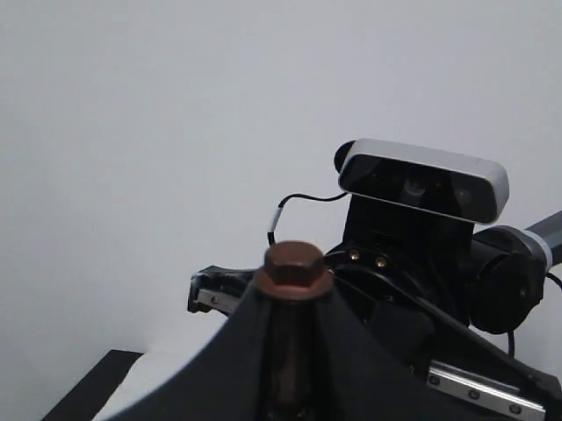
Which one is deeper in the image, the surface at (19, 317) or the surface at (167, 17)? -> That would be the surface at (19, 317).
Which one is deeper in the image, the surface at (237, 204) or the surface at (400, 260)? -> That would be the surface at (237, 204).
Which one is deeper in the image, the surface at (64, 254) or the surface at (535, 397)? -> That would be the surface at (64, 254).
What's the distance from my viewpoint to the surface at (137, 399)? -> I'd estimate 71.8 cm.
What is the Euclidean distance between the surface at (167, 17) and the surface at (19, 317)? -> About 64.6 cm, straight-line.
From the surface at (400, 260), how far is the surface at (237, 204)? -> Approximately 55.2 cm.
